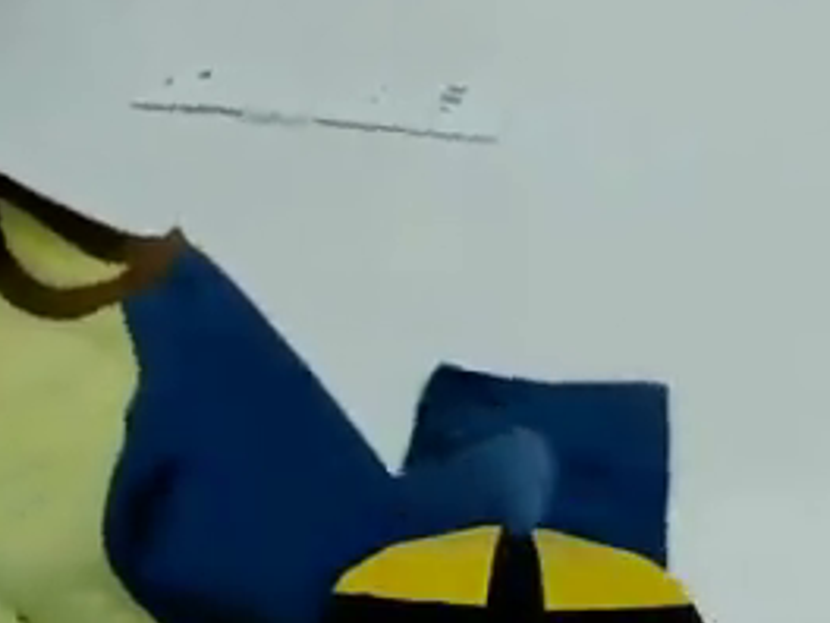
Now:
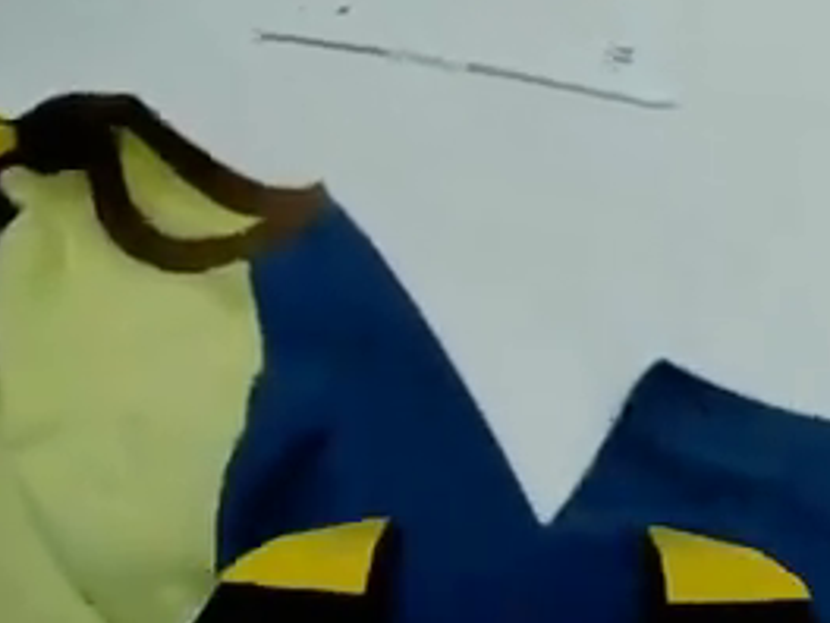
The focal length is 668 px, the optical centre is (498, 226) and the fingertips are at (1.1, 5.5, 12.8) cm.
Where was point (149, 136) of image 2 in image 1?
[21, 202]
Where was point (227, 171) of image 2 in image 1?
[95, 225]
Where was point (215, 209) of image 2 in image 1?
[88, 260]
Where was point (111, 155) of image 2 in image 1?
out of view
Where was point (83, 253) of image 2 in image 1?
out of view
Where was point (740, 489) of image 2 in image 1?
[528, 459]
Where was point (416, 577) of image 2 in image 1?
[281, 576]
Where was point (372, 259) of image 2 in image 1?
[231, 291]
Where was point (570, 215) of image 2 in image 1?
[398, 246]
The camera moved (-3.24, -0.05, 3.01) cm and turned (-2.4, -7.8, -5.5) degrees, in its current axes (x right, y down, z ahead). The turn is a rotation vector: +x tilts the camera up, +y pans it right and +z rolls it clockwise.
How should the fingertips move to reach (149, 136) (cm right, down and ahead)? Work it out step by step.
In image 1: (21, 202)
Lens distortion: too large to triangulate
Estimated depth ≈ 28.4 cm
Right of the camera ≈ -16.6 cm
Down from the camera ≈ -4.2 cm
From the fingertips = (right, down, depth) - fingertips = (-16.6, -4.2, 28.4) - (1.1, 5.5, 12.8) = (-17.7, -9.7, 15.6) cm
Between the fingers? no
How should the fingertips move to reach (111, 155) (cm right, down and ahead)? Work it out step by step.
In image 1: out of view, so can't triangulate
Estimated depth ≈ 27.8 cm
Right of the camera ≈ -18.4 cm
Down from the camera ≈ -3.4 cm
From the fingertips = (right, down, depth) - fingertips = (-18.4, -3.4, 27.8) - (1.1, 5.5, 12.8) = (-19.5, -8.9, 15.0) cm
Between the fingers? no
